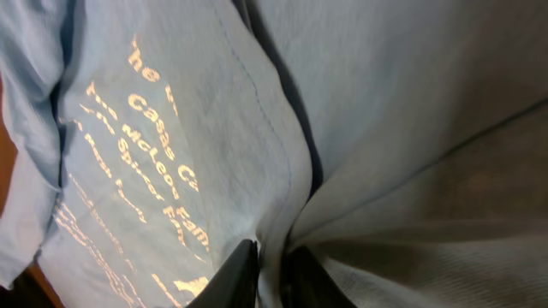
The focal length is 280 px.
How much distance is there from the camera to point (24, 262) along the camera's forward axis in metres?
0.363

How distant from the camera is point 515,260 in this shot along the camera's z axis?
73 mm

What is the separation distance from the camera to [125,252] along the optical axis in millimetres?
210

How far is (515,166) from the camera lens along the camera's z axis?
6.4cm

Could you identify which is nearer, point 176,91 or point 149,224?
point 176,91

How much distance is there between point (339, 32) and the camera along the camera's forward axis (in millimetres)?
72

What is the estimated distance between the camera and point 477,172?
6.9cm

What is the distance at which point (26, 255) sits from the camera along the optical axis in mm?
350

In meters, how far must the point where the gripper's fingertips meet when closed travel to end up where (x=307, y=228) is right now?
0.016

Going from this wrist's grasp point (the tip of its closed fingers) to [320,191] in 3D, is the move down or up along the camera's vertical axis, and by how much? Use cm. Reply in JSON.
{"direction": "up", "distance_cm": 2.2}

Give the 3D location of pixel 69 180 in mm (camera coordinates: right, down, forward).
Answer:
(-152, 21, 208)

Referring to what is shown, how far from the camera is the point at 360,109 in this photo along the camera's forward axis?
3.04 inches

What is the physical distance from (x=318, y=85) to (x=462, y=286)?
7.4 cm

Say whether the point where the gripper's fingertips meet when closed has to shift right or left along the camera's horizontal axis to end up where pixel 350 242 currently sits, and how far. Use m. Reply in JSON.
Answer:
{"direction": "right", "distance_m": 0.027}

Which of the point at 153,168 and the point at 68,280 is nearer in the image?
the point at 153,168

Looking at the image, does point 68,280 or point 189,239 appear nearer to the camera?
point 189,239

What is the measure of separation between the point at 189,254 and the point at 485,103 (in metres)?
0.153

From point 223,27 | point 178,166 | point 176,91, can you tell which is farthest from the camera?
point 178,166

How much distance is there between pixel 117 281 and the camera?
247 millimetres

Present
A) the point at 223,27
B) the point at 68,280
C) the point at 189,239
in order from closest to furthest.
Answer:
the point at 223,27, the point at 189,239, the point at 68,280

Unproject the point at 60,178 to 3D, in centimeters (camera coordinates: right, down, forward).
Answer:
(-16.4, 2.0, 21.4)

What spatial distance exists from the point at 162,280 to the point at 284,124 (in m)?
0.165

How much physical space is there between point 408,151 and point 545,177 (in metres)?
0.029

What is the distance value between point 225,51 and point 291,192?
5.3cm

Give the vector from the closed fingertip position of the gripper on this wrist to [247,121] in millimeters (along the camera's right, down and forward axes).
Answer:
(-8, -46, 2)

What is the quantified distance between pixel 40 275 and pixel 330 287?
0.531 metres

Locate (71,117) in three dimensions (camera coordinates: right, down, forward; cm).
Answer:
(-11.5, -2.0, 15.8)
